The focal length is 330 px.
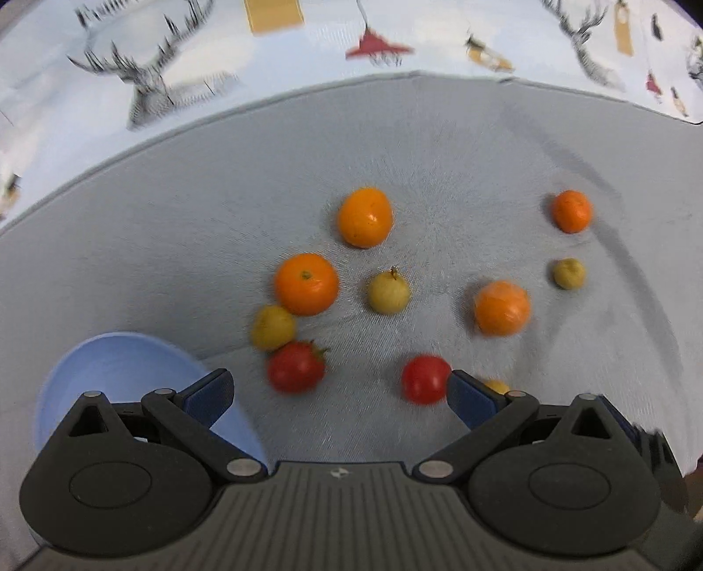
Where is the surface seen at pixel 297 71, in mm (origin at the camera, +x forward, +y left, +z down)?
(281, 47, -231)

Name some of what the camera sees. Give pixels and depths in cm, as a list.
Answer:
- blue plate (114, 373): 19.9 cm

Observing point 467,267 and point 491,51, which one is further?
point 491,51

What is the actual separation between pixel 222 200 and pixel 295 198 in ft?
0.195

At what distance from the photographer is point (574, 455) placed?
0.054 m

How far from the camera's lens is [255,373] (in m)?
0.205

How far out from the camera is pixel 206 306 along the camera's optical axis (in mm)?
216

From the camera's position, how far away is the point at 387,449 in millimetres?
192

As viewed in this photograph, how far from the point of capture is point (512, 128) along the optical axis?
0.879 ft

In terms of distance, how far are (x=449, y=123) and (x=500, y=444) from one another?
28.5 centimetres

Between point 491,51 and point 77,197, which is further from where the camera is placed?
point 491,51

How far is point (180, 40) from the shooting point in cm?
25.2

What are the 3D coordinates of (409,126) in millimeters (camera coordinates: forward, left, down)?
(262, -59, -150)

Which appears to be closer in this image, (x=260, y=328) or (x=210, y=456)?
(x=210, y=456)

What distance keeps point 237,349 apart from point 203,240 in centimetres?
8.7

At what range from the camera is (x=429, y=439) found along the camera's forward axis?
193 mm

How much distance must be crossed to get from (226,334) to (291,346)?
0.050 m

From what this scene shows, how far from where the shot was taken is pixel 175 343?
20.8 cm
